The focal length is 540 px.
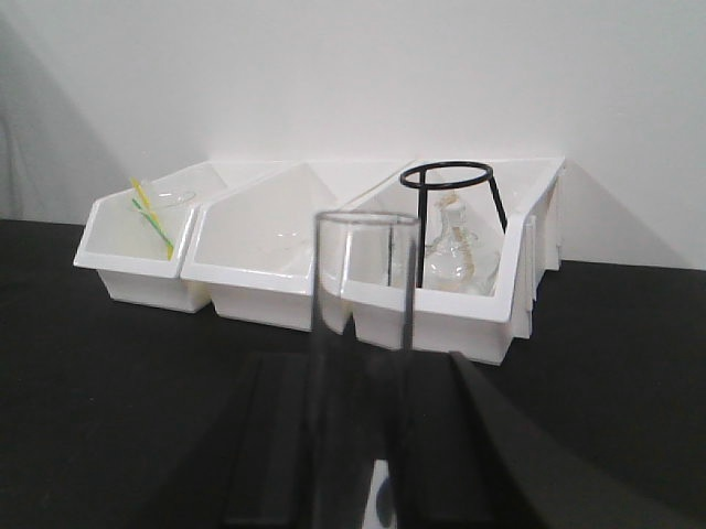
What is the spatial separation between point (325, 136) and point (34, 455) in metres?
0.436

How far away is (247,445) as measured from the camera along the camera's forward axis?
0.088 metres

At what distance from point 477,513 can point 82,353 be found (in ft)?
1.748

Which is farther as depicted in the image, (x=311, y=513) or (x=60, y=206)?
(x=60, y=206)

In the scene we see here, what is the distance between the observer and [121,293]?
61.7 cm

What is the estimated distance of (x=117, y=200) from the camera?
0.632m

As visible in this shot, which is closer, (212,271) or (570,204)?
(212,271)

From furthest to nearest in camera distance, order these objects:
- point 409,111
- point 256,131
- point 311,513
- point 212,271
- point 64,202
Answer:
point 64,202 > point 256,131 > point 409,111 > point 212,271 > point 311,513

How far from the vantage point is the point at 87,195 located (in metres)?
0.927

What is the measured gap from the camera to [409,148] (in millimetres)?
614

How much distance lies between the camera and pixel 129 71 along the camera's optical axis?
776mm

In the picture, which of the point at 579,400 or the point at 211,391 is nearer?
the point at 579,400

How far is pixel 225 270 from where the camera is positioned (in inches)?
19.67

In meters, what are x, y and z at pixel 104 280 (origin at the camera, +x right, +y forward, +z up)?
(-0.280, 0.620, -0.038)

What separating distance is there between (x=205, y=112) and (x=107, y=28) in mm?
191

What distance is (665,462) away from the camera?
31.4 cm

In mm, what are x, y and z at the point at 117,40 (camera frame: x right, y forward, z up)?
(-326, 766, 288)

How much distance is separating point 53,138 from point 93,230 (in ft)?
1.306

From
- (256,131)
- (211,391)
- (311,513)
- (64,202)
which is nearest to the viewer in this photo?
(311,513)

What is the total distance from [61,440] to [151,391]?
7.0cm

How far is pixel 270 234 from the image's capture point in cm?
61.4

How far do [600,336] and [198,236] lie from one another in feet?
1.204

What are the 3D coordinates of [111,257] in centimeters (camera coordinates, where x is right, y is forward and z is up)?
(-25.3, 57.9, -1.1)
